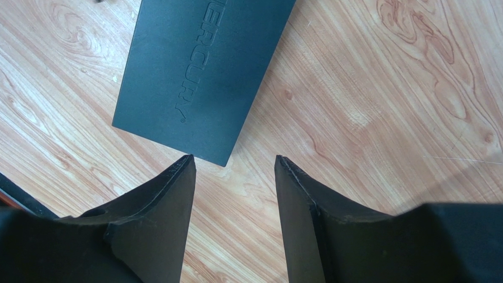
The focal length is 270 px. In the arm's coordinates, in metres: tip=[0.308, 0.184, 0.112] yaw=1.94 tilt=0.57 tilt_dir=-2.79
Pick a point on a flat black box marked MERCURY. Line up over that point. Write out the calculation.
Flat black box marked MERCURY: pixel (203, 61)
Where the gripper would land: (234, 124)
Offset right in the picture ~ -0.023 m
Offset up in the picture ~ 0.050 m
Picture right, in the arm's axes = (cos(yaw), sin(yaw)) = (cos(1.94), sin(1.94)) = (-0.361, 0.933)
Picture up, in the arm's axes = (-sin(yaw), cos(yaw)) = (-0.933, -0.361)
Move = offset right * picture right + offset up * picture up = -0.023 * (-0.361, 0.933) + 0.050 * (-0.933, -0.361) = (-0.038, -0.040) m
Goal = tip + move = (0.308, 0.184) + (-0.038, -0.040) = (0.270, 0.144) m
Length of the move = sqrt((-0.038)**2 + (-0.040)**2) = 0.055 m
Lined up before the move (within 0.02 m)? 0.055 >= 0.02, so no
